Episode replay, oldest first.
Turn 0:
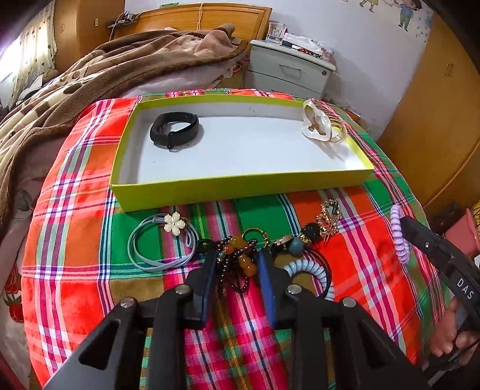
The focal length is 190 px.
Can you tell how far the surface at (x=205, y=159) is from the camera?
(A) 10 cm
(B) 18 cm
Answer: (B)
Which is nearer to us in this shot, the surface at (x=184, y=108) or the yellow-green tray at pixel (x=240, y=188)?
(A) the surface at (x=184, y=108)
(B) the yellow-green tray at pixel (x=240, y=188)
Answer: (B)
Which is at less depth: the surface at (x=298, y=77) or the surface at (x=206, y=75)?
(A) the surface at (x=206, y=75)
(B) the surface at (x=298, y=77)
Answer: (A)
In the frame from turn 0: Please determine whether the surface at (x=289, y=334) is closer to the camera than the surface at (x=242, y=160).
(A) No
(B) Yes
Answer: (B)
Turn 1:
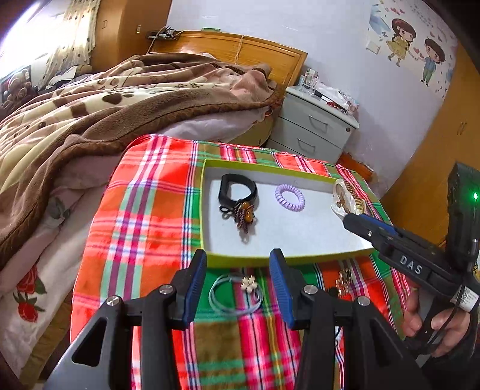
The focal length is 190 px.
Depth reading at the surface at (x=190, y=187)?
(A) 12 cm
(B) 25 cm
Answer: (B)
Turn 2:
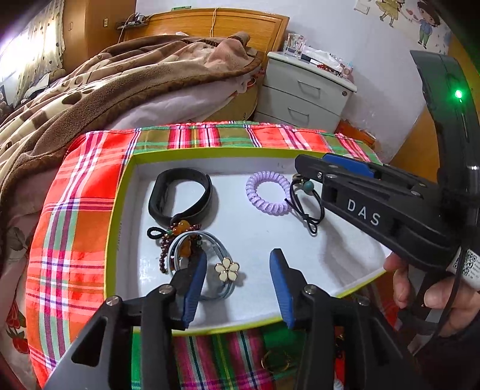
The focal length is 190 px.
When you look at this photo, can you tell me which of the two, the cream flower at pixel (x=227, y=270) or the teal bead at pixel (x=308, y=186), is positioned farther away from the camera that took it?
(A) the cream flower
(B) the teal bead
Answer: (B)
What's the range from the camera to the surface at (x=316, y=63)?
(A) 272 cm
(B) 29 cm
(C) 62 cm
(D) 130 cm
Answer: (C)
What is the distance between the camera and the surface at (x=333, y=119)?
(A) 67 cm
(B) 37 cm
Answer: (A)
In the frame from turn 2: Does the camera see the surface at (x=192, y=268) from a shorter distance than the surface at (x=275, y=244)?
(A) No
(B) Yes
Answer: (B)
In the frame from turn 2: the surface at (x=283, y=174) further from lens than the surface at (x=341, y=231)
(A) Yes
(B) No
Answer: (A)
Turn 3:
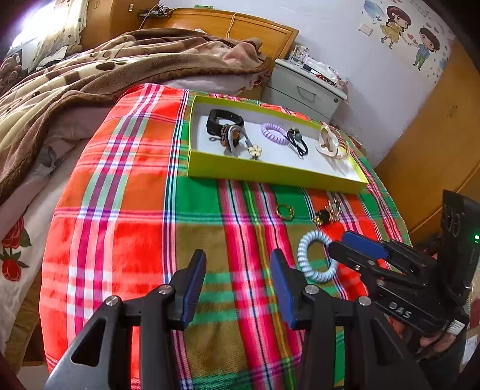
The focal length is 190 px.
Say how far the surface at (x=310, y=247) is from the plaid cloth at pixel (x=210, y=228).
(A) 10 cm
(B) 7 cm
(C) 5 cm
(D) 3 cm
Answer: (A)
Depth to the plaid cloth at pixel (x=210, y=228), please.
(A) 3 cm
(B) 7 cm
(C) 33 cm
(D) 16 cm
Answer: (D)
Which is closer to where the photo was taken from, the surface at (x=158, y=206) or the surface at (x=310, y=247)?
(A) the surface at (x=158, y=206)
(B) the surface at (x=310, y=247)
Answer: (A)
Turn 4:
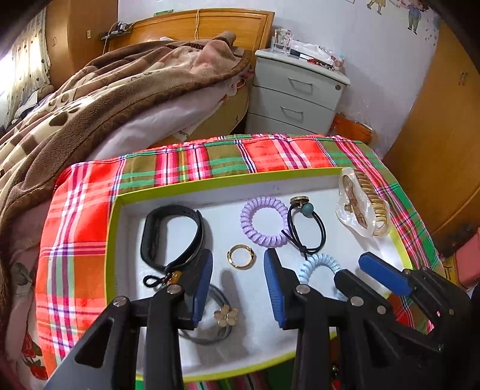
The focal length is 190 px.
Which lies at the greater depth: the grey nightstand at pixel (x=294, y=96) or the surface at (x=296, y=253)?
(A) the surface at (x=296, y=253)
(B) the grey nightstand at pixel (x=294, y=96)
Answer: (B)
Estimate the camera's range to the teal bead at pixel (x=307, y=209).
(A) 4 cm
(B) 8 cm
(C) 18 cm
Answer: (C)
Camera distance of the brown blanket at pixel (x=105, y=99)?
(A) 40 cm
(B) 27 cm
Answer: (B)
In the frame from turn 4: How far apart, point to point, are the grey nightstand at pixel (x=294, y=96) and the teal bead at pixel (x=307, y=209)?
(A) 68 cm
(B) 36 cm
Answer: (A)
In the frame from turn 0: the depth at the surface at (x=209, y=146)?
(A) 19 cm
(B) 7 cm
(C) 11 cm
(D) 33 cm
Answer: (A)
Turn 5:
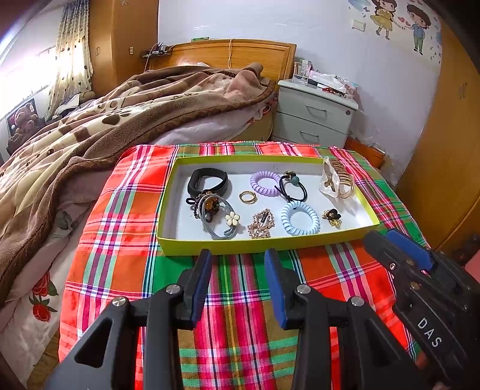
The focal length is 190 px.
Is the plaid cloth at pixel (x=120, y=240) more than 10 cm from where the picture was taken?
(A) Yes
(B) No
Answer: (A)
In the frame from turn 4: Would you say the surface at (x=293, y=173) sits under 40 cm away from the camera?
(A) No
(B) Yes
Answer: (B)
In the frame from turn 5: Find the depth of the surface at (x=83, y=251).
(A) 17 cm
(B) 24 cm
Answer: (A)
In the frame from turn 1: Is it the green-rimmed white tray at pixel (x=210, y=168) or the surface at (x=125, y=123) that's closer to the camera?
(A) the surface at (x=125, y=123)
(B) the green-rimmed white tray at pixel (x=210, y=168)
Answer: (B)
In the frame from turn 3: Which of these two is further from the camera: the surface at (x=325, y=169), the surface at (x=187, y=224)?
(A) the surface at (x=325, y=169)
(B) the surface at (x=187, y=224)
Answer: (A)
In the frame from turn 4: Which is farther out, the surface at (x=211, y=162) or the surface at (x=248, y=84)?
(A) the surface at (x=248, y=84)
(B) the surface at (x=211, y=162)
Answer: (A)
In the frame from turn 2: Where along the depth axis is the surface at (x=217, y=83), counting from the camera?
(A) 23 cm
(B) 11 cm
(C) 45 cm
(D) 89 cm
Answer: (C)
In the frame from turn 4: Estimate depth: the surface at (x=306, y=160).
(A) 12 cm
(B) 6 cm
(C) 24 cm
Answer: (C)
